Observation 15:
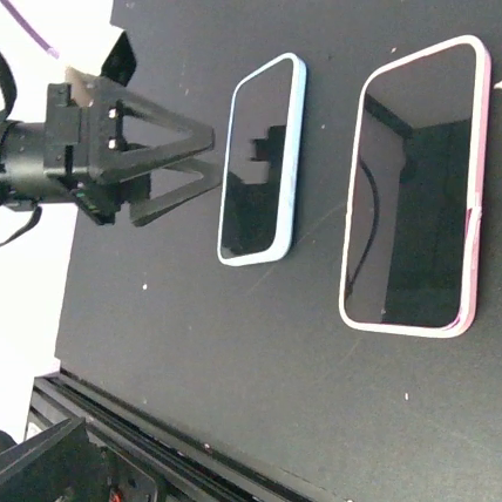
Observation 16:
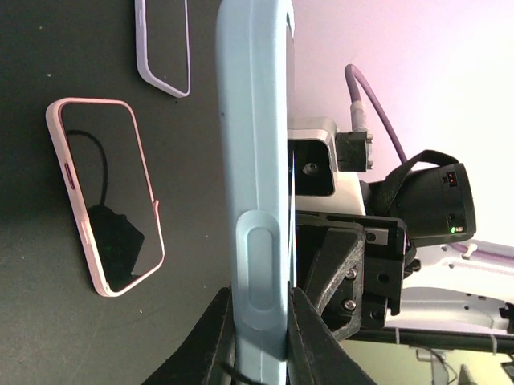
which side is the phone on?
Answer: Left
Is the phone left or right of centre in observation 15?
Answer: Right
